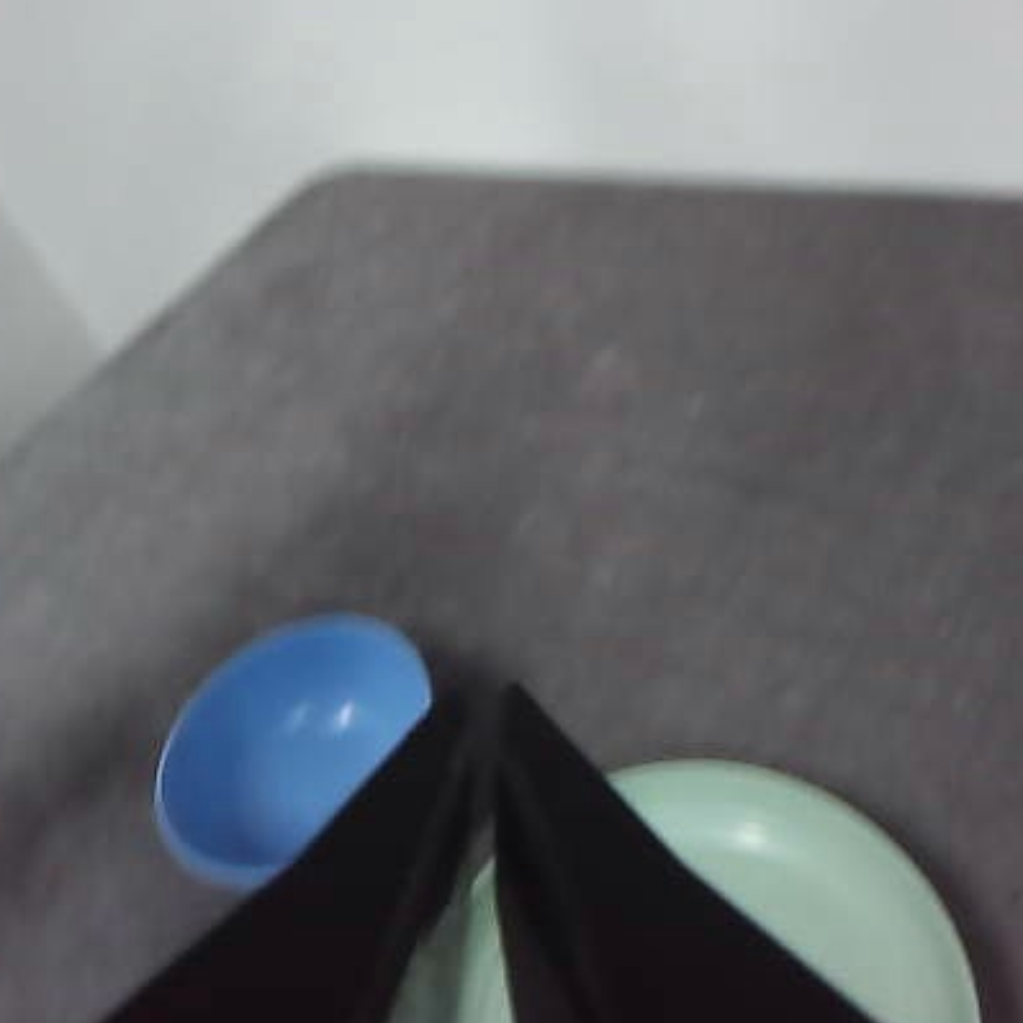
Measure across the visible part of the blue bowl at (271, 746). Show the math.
Actual size ≈ 13.8 cm
Opposite edges: (175, 854), (382, 622)
Size in the image = √((382 − 175)² + (854 − 622)²) = 311 px
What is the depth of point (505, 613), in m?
0.615
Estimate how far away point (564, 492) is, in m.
0.668
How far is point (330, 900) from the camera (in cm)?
8.1
